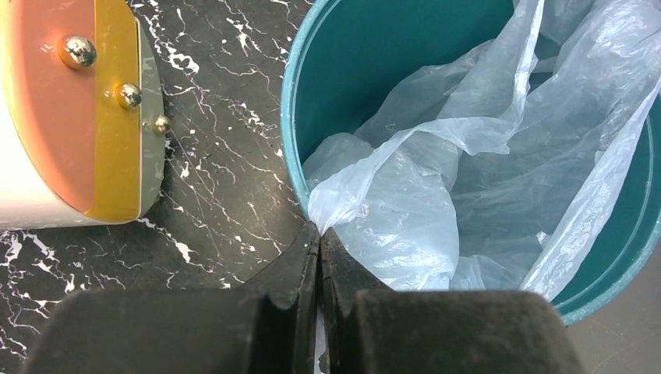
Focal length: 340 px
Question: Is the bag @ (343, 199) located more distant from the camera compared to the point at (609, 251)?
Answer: No

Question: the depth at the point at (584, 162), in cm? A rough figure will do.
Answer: 22 centimetres

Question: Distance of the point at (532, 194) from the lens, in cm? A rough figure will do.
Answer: 24 centimetres

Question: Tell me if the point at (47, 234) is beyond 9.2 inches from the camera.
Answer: Yes

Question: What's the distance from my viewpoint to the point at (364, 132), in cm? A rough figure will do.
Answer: 40 centimetres

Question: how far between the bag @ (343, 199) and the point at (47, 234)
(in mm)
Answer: 433 millimetres

